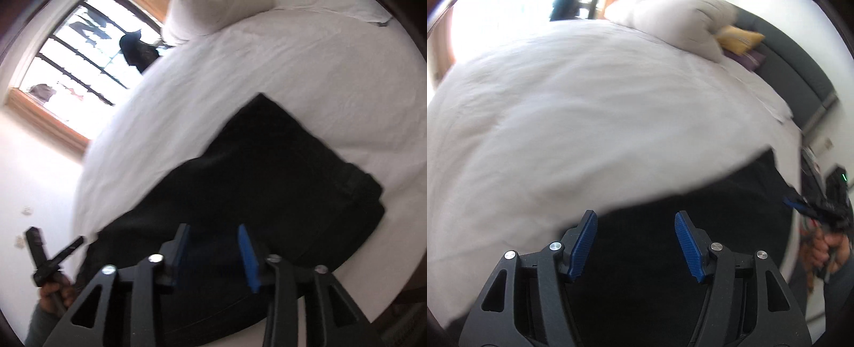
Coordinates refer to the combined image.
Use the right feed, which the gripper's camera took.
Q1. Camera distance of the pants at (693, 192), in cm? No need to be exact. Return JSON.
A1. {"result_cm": 20}

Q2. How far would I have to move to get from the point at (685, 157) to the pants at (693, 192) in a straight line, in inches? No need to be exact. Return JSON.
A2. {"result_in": 2}

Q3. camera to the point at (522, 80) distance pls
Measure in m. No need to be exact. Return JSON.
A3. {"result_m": 0.24}

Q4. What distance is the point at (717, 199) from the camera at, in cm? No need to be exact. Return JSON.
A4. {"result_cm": 21}

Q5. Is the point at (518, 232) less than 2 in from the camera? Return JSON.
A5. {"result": false}

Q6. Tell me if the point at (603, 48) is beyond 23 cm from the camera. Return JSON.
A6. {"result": true}

